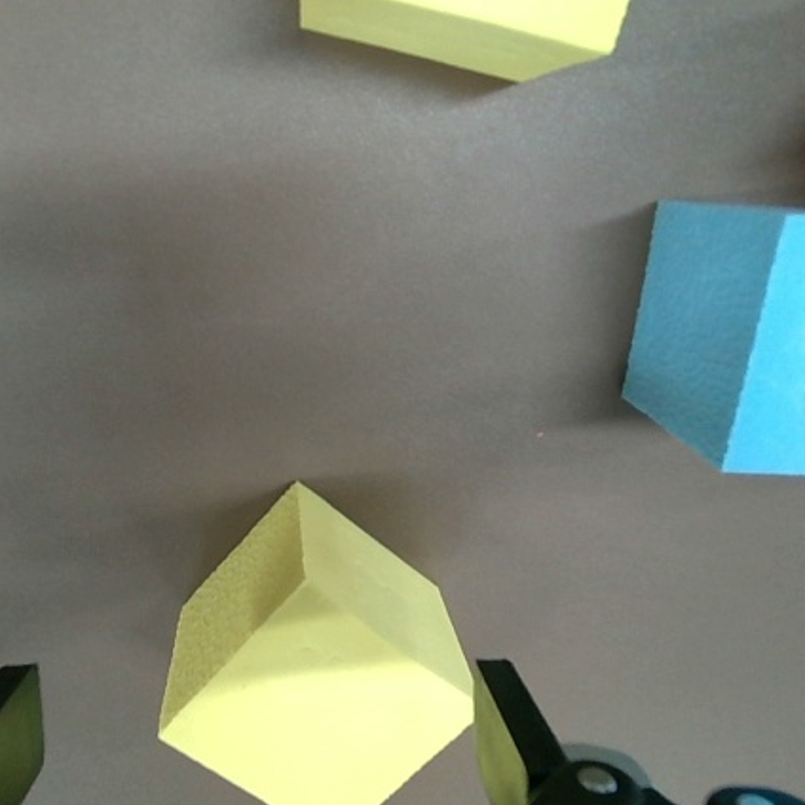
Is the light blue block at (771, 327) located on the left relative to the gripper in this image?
No
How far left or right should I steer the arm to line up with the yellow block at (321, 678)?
Right by 15 millimeters
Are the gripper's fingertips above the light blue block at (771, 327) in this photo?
No
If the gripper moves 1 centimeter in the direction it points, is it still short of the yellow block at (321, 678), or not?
Yes
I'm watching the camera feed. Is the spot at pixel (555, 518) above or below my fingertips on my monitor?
Above
